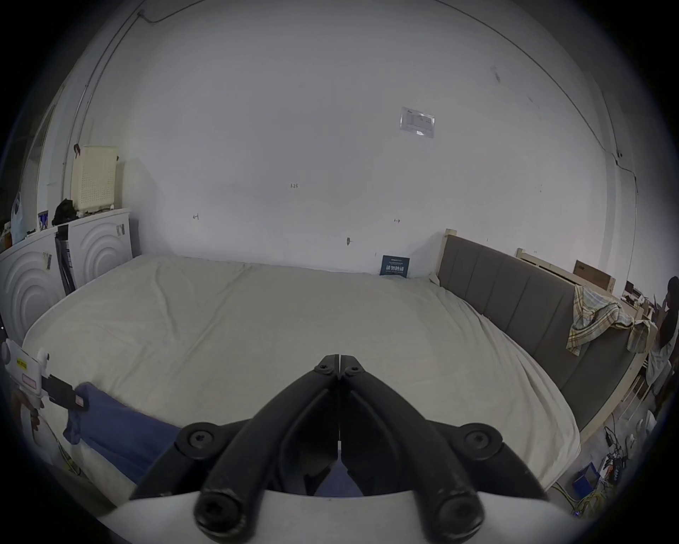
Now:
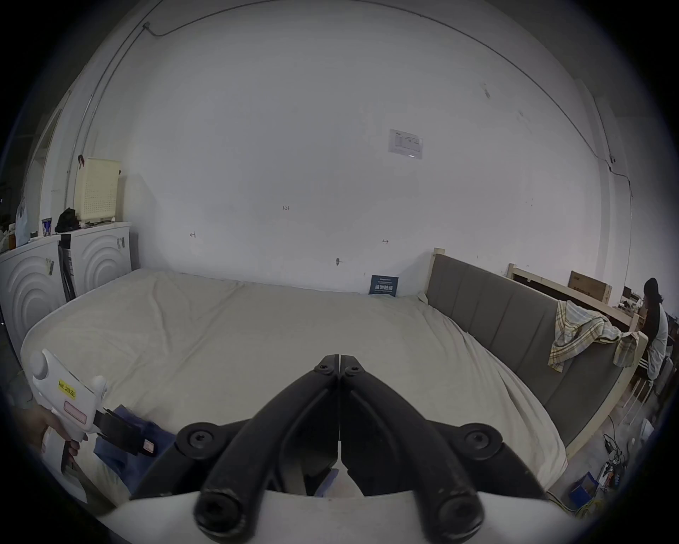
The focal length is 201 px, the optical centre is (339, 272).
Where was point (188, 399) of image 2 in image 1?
[199, 392]
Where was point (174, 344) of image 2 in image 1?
[181, 331]
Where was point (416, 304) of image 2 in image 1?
[429, 286]
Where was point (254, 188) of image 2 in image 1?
[260, 166]
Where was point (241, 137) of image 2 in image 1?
[245, 115]
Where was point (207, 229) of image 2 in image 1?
[211, 210]
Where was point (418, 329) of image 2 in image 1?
[434, 310]
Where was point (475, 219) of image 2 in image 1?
[486, 202]
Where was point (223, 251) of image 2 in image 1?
[228, 232]
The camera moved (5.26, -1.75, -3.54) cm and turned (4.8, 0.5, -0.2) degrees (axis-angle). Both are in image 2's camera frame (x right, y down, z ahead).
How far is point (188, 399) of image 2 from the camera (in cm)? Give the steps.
Same point in image 1: (199, 392)
Lens distortion: too large to triangulate
Depth ~ 31.6 cm
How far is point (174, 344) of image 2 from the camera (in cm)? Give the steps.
Same point in image 1: (181, 331)
Lens distortion: too large to triangulate
Depth ~ 46.5 cm
